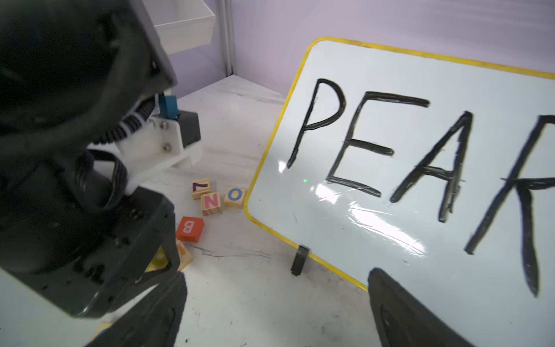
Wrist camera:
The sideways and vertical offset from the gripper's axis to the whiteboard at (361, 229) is 10.6 centimeters to the right and 8.0 centimeters down.
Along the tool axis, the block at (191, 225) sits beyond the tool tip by 15.4 centimeters.
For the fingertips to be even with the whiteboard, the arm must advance 12.1 centimeters.
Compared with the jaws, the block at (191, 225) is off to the left.
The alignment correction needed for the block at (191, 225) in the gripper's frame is 12.1 centimeters to the left and 10.6 centimeters down.
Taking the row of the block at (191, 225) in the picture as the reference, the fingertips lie below it.
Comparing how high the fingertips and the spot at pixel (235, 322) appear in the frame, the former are higher.
